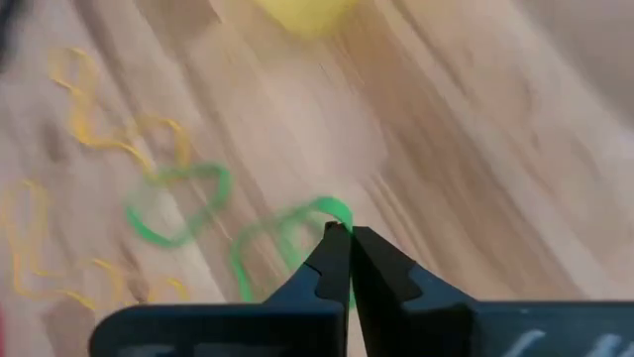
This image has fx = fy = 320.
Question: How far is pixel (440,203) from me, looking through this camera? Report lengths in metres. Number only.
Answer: 0.165

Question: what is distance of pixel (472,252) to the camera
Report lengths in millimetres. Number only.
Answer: 160

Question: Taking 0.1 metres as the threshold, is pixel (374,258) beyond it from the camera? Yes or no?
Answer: no

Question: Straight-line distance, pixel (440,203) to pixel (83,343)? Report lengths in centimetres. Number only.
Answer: 24.2

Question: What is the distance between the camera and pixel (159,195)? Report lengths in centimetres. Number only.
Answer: 20.4

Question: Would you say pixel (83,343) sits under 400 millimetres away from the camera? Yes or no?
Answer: yes

